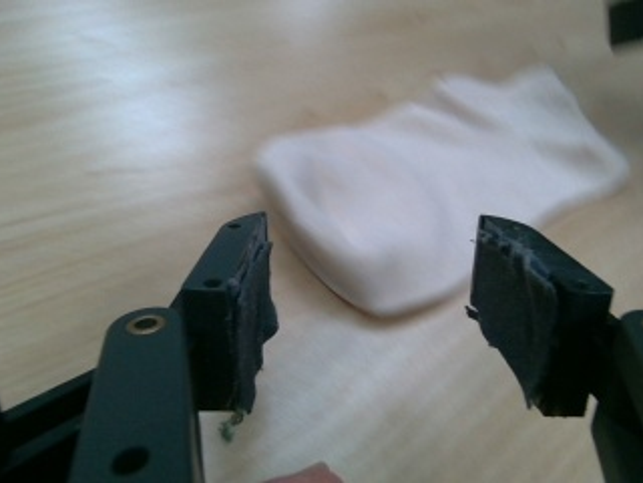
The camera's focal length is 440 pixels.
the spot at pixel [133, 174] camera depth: 0.163m.
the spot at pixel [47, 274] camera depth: 0.133m.
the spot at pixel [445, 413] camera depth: 0.123m.
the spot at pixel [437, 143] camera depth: 0.203m.
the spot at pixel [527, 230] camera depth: 0.090m.
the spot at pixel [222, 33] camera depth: 0.237m.
